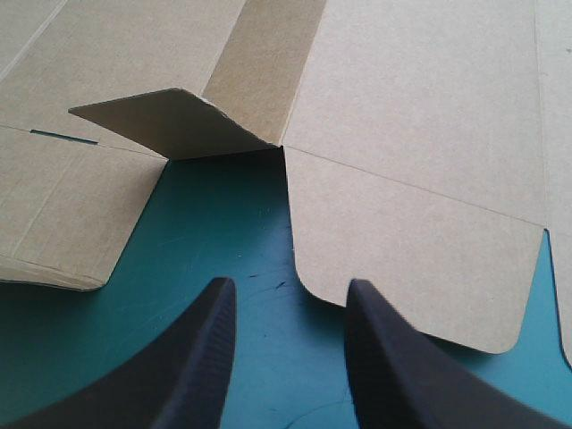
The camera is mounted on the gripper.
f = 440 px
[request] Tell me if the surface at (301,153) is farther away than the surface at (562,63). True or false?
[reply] False
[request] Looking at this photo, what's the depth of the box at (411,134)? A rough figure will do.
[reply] 13 inches
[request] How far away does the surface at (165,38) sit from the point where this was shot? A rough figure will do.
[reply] 16 inches
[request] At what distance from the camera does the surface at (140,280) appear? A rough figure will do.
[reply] 11 inches
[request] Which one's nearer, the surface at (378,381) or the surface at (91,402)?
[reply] The surface at (91,402)
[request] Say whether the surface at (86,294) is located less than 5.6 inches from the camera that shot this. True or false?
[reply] False
